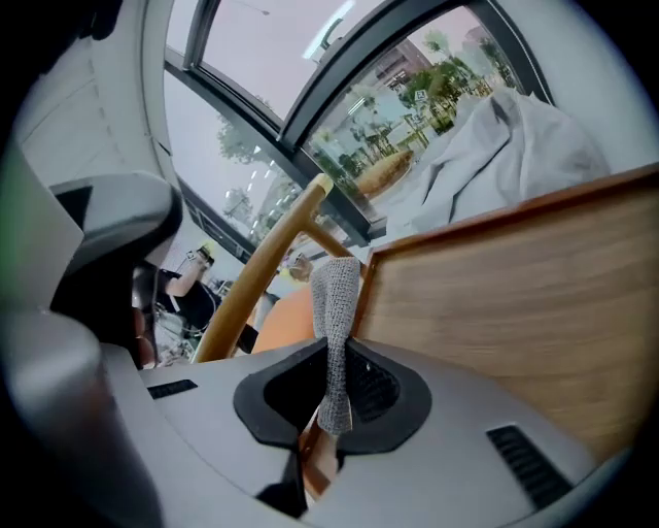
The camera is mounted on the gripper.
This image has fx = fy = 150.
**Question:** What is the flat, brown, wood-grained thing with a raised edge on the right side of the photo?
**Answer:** A wooden tabletop or tray

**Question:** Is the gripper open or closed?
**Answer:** The gripper looks closed on a piece of grey fabric.

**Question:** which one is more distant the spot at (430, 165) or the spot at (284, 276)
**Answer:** The spot at (284, 276) is deeper.

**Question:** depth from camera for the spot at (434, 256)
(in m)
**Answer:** It's 0.152m away.

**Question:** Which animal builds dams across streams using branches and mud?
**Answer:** The beaver builds dams from branches and mud.

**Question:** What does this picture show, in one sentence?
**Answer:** A wide-angle view from a gripper shows a strip of grey woven fabric at its jaws, beside a wooden surface with a raised edge, a wooden chair and large windows with greenery outside.

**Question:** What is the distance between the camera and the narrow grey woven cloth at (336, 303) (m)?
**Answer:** It's 0.105m away.

